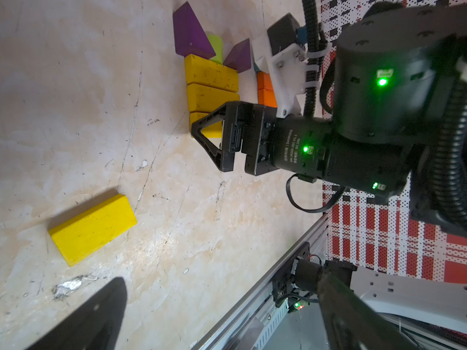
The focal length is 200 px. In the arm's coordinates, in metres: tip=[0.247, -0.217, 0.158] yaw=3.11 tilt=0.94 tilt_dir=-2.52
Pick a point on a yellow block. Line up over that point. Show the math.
Yellow block: at (80, 235)
Spot straight below the gripper: (116, 238)
Offset right in the image ≈ -0.028 m
Offset up in the image ≈ 0.008 m
Image right, in the arm's axes = (cos(yaw), sin(yaw)) = (cos(3.11), sin(3.11)) = (-1.000, 0.032)
Image up, in the arm's axes = (-sin(yaw), cos(yaw)) = (-0.032, -1.000)
Move = offset right · image right + offset up · image up = -0.028 · (-1.000, 0.032) + 0.008 · (-0.032, -1.000) = (0.028, -0.009) m
New position = tip + move = (0.247, -0.217) + (0.028, -0.009) = (0.275, -0.226) m
Length of the move = √(0.028² + (-0.009)²) = 0.029 m
Lined up before moving (within 0.02 m)? 0.029 ≥ 0.02, so no
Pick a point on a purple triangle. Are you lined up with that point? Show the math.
Purple triangle: at (190, 38)
Spot straight below the gripper: (116, 238)
Offset right in the image ≈ 0.063 m
Offset up in the image ≈ 0.198 m
Image right, in the arm's axes = (cos(yaw), sin(yaw)) = (cos(3.11), sin(3.11)) = (-1.000, 0.032)
Image up, in the arm's axes = (-sin(yaw), cos(yaw)) = (-0.032, -1.000)
Move = offset right · image right + offset up · image up = 0.063 · (-1.000, 0.032) + 0.198 · (-0.032, -1.000) = (-0.069, -0.196) m
New position = tip + move = (0.247, -0.217) + (-0.069, -0.196) = (0.178, -0.413) m
Length of the move = √((-0.069)² + (-0.196)²) = 0.208 m
Lined up (within 0.02 m)? 0.208 ≥ 0.02, so no
